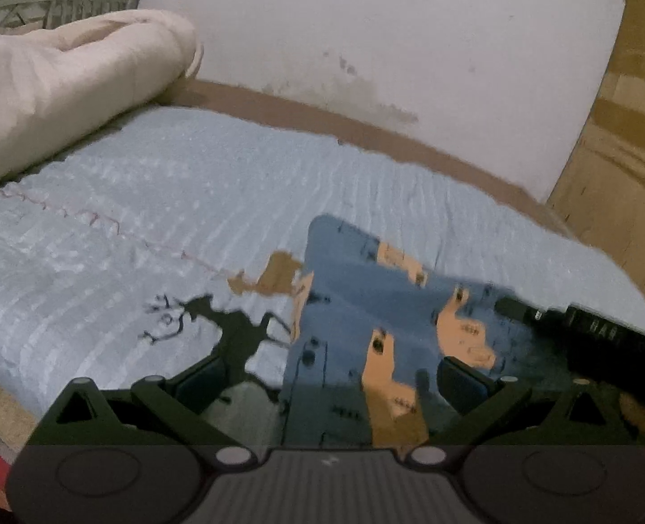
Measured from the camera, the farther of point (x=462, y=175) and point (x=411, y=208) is point (x=462, y=175).
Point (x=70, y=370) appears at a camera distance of 11.5 centimeters.
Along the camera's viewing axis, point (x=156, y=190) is 30.4 centimeters out.
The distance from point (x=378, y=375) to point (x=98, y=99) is 50.8 centimeters.
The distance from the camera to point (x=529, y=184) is 130.4 centimeters.
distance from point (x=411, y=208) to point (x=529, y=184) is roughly 122.8 centimeters
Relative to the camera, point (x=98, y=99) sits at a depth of 36.2 centimeters.
